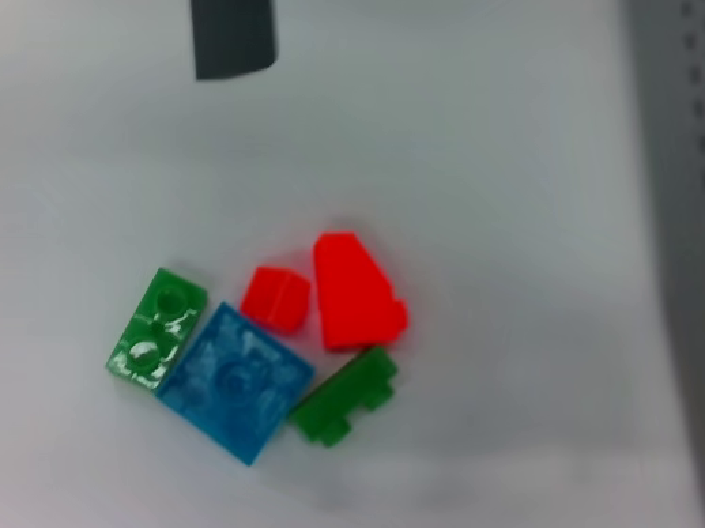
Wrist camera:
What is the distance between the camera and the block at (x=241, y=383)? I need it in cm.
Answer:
22.8 cm.
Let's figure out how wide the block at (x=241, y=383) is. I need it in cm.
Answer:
3.3 cm.
